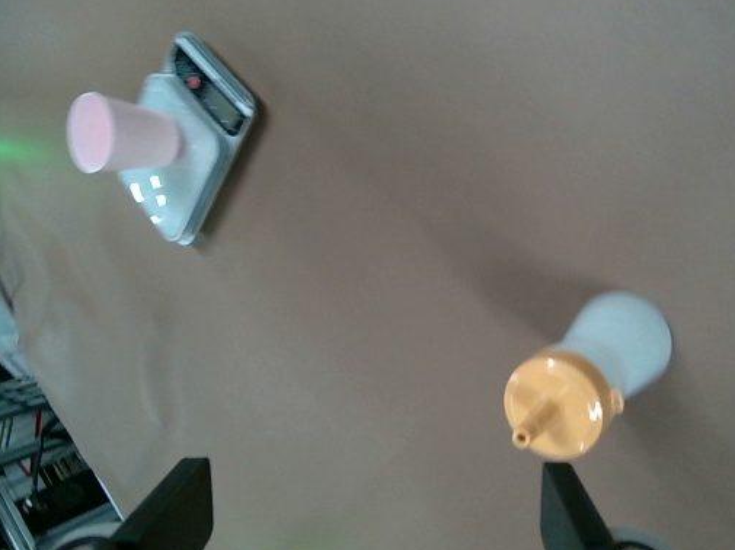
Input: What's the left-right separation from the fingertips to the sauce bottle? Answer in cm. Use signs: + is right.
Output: +10.1
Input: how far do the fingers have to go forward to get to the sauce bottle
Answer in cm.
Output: 11.6
